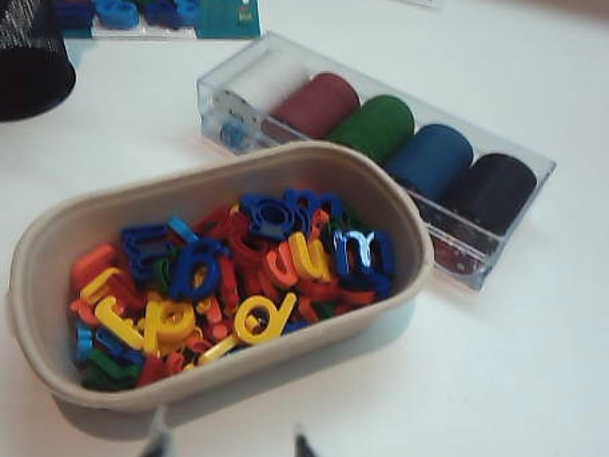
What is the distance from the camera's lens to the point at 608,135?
43.3cm

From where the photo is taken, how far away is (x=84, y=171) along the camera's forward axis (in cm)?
37.2

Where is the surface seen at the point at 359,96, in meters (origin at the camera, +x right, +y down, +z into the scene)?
(0.036, -0.085, 0.388)

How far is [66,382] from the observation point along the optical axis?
23.0 centimetres

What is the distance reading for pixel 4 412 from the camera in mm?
272

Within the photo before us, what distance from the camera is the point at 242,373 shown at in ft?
0.892

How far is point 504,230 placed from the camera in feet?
1.035

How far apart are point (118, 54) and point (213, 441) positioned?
30.9cm

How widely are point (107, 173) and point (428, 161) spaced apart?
19.4cm

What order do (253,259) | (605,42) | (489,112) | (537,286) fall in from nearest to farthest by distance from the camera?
(253,259)
(537,286)
(489,112)
(605,42)

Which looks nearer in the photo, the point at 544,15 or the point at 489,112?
the point at 489,112

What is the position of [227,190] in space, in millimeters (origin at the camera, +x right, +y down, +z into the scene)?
(-41, -20, 322)

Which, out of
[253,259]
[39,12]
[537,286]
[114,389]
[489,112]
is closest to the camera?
[114,389]

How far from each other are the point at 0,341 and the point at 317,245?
161 millimetres

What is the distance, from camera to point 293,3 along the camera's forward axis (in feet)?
1.708

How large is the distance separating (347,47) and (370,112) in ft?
0.444

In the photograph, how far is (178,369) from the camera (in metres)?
0.269

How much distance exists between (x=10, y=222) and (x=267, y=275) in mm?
158

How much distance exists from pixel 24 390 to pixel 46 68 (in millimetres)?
217

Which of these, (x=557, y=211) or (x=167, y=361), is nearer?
(x=167, y=361)

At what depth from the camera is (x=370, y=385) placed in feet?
0.968

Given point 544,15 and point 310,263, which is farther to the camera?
point 544,15

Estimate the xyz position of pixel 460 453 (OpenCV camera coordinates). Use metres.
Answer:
(0.069, 0.100, 0.277)
